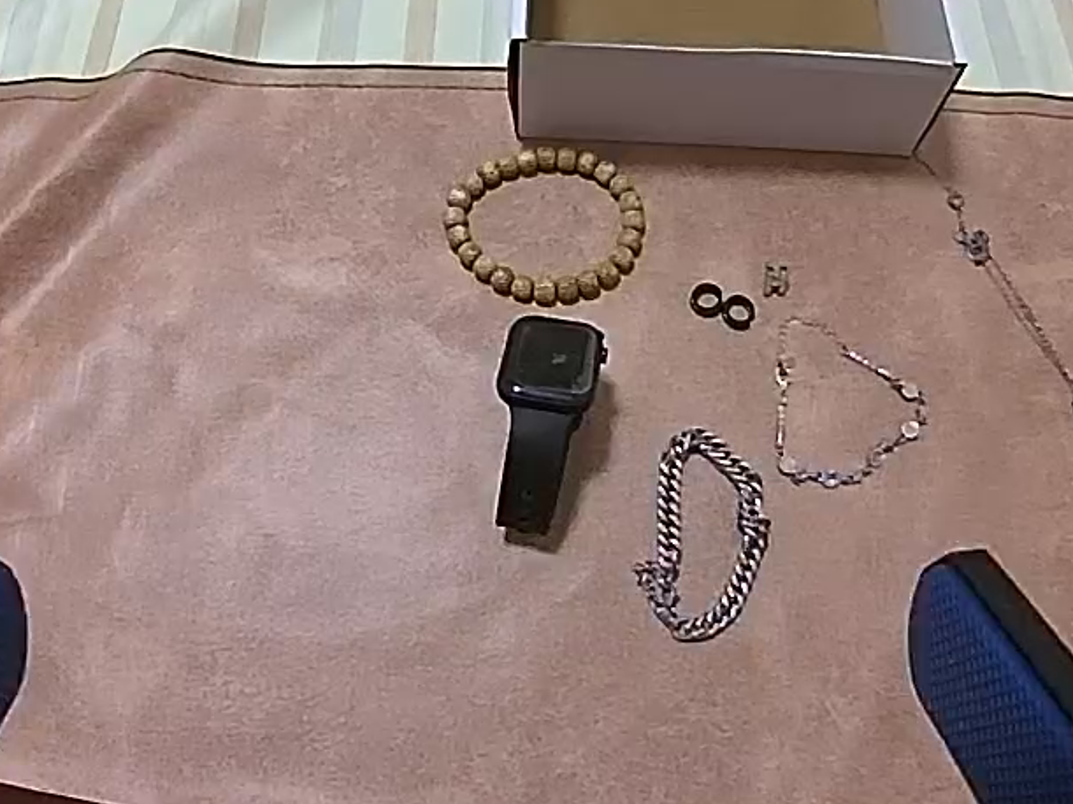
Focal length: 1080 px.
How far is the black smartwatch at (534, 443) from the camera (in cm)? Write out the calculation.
True size ≈ 7.8 cm
Endpoints: (516, 537), (560, 320)
Size in the image = √((560 - 516)² + (537 - 320)²) = 221 px
Depth = focal length · true size / size in the image = 1080 · 7.8 / 221 = 38.1 cm
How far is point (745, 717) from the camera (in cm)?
35.2
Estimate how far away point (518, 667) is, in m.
0.365
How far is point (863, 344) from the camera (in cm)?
41.4
